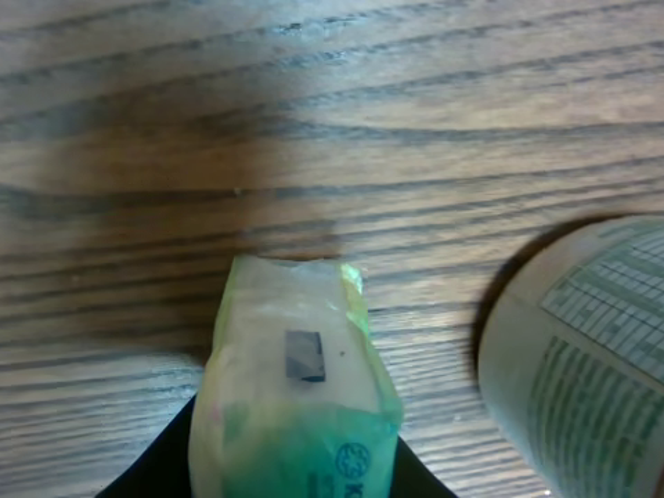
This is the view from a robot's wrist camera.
How much should the claw move across and up or down to aim at the green-and-white packet (centimeters)?
Answer: Right 0.4 centimetres, up 2.8 centimetres.
Compute the depth of the green-and-white packet in camera coordinates. I need it in centimeters.
Answer: 6.5 centimetres.
